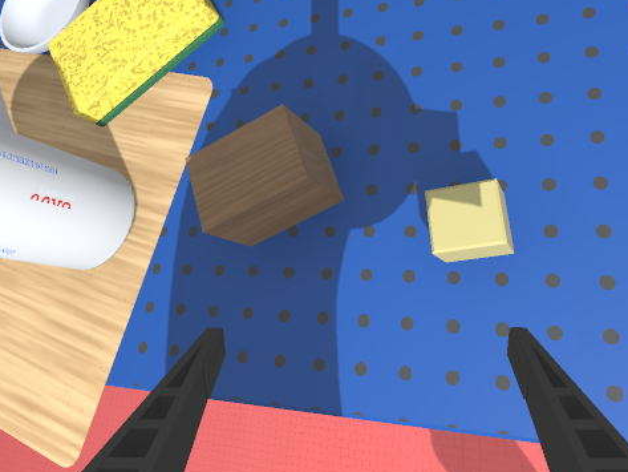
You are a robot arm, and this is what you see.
1. Tell me whether the block near column 262, row 178 sits left of the fingers.
yes
2. Are your fingers closer to the sponge near column 133, row 36 or the can near column 24, row 197?
Closest is the can.
3. Estimate the distance from the fingertips to the bowl near column 44, row 3. [centimetres]
About 43.4 cm.
4. How big is the sideways gap from the hand to the block near column 469, row 221, and which way in centimetres?
Around 4.5 cm right.
5. If the gripper moves 5 cm in the direction it points, is it still short of the block near column 469, row 221, or not?
yes
6. Euclidean distance, fingertips → the spot at pixel column 150, row 375 in centimetres?
Roughly 22.5 cm.
